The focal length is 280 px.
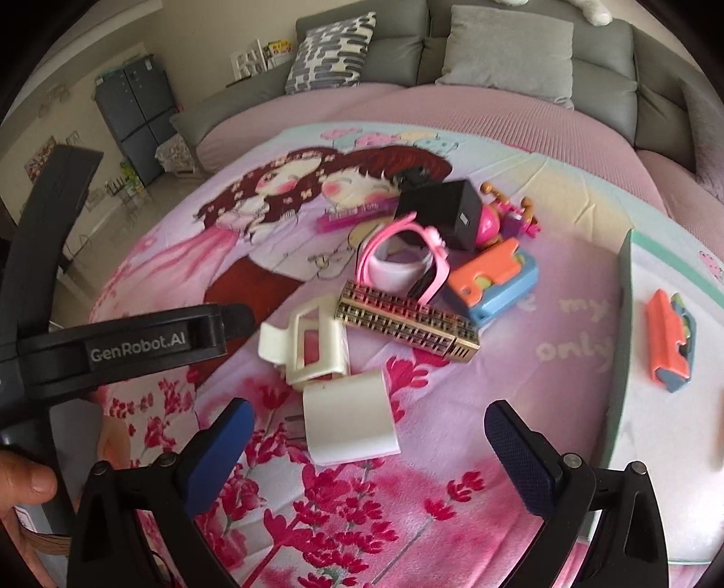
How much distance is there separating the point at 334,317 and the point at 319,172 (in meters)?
0.235

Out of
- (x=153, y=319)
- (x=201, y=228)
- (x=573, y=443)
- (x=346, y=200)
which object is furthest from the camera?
(x=201, y=228)

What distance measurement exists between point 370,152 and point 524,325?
0.921 ft

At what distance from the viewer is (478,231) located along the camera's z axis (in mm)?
165

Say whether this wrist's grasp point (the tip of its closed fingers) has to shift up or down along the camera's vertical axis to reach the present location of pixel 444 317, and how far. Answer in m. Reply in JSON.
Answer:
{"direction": "up", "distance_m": 0.037}

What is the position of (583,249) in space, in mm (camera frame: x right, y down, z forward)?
(183, -59, 179)

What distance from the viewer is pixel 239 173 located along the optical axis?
0.359 metres

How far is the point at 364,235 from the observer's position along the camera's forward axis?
23.1 cm

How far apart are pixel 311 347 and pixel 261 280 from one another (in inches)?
3.92

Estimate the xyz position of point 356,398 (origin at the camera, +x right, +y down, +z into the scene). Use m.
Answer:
(-0.005, 0.037, 0.128)

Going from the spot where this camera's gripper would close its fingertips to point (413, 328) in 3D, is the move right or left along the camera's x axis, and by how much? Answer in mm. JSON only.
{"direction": "right", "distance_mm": 23}

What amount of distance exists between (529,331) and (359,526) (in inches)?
5.90

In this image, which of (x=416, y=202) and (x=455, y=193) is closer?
(x=455, y=193)

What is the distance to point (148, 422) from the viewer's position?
0.156 meters

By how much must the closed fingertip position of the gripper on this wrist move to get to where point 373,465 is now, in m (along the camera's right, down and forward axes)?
(0.002, 0.039, 0.001)

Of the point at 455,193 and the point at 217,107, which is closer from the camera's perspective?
the point at 455,193

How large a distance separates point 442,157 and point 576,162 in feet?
0.751

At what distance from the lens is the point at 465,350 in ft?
0.477

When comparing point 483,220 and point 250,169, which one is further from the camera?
point 250,169

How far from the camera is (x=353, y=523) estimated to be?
113 mm

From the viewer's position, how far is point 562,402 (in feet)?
0.413

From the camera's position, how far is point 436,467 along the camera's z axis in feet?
0.408

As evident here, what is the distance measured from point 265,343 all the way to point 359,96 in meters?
0.871

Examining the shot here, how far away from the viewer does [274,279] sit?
0.712 feet

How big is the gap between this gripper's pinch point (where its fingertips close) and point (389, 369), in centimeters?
3.3

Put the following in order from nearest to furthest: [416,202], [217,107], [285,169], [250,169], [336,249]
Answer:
[416,202] → [336,249] → [285,169] → [250,169] → [217,107]

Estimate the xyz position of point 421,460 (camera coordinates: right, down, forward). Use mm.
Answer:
(28, 72, 128)
